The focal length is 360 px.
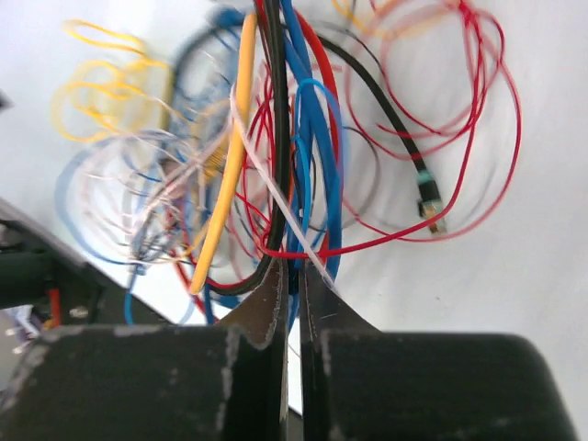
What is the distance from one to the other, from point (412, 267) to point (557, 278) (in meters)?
0.085

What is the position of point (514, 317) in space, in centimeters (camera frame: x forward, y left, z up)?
(22.4, -13.7, -6.0)

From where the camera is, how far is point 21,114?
470 mm

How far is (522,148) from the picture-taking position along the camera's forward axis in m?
0.223

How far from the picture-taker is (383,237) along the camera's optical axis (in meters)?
0.254

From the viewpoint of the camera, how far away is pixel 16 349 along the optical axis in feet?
1.502

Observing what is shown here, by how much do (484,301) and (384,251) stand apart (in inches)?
2.83

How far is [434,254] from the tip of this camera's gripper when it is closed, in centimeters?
13.4

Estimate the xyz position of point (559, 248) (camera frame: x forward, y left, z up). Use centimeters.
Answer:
(21.4, -15.8, -1.5)

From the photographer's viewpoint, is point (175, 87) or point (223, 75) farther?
point (175, 87)

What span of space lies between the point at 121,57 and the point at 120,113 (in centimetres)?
6.1

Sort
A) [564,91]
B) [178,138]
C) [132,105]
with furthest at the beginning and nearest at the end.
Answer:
[132,105], [178,138], [564,91]

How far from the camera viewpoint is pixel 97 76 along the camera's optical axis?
400 millimetres

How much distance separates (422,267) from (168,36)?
1.059 ft

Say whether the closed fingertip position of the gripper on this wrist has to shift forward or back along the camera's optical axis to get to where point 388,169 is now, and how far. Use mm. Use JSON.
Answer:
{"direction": "forward", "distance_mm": 106}

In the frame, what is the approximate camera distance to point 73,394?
0.030 metres

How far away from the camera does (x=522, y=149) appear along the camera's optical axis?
223 millimetres

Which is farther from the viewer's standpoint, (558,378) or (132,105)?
(132,105)

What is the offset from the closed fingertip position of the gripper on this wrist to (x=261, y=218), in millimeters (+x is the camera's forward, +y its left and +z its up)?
(148, 29, 21)

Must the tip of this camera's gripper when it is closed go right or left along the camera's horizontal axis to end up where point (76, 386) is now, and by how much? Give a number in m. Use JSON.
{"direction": "left", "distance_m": 0.018}

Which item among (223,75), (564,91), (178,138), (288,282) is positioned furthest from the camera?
(178,138)

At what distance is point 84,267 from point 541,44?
0.464 m

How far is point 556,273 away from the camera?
0.706ft

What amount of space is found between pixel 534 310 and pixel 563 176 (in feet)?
0.272

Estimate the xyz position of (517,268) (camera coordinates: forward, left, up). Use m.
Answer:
(0.224, -0.138, -0.029)

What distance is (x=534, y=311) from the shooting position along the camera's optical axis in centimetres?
22.0
